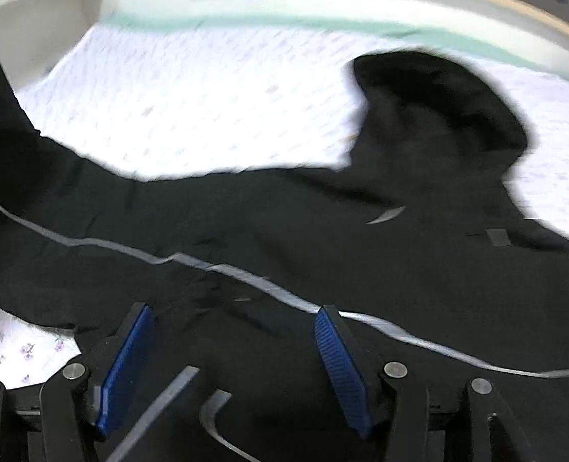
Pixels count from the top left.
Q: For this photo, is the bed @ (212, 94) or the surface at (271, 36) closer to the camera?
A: bed @ (212, 94)
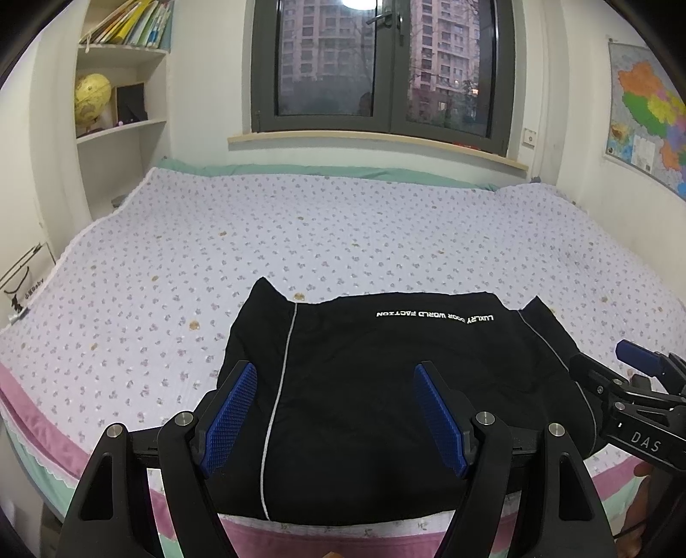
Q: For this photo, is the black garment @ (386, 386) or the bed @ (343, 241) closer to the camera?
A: black garment
